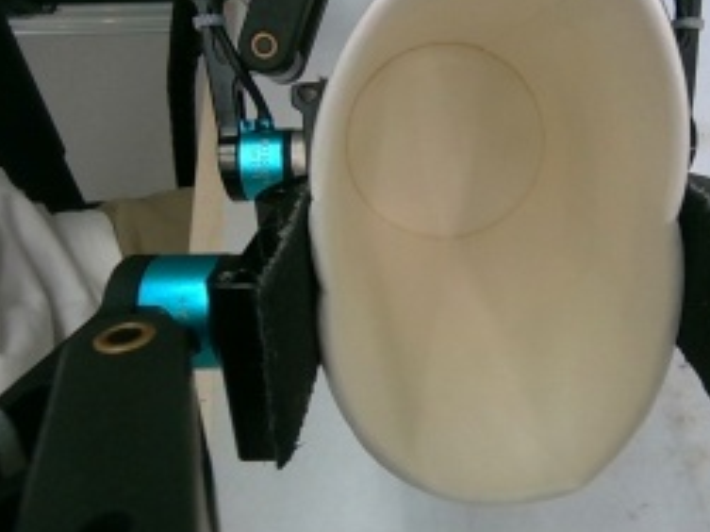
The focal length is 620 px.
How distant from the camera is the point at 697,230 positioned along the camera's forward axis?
0.091m

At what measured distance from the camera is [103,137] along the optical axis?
1088mm

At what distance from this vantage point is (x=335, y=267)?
0.098 meters

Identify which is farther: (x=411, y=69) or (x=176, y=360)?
(x=411, y=69)

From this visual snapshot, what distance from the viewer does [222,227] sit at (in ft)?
0.803

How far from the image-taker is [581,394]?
107 mm

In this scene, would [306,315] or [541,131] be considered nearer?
[306,315]

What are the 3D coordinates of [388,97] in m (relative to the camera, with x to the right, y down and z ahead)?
(0.008, -0.040, 0.144)

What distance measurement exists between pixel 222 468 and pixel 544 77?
14.3cm

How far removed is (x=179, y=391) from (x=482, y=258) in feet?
0.302

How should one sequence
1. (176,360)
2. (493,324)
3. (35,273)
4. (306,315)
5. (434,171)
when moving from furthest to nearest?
(35,273)
(434,171)
(493,324)
(306,315)
(176,360)

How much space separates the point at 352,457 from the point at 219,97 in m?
0.112

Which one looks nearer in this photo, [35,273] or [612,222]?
[612,222]

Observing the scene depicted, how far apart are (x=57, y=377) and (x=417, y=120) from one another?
0.100 metres

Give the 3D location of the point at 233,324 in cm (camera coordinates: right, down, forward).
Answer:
(-1.5, 0.7, 8.0)

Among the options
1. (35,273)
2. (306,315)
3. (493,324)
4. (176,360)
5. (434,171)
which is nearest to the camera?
(176,360)

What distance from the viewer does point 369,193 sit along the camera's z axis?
15.3cm

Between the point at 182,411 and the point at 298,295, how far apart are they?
0.029m

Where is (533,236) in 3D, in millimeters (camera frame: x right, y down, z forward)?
(41, -7, 138)

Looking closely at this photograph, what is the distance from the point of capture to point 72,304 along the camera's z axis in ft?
0.922

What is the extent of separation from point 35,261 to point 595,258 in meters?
0.255

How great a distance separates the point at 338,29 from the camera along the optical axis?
0.988 feet

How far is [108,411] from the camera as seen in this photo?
2.61 inches
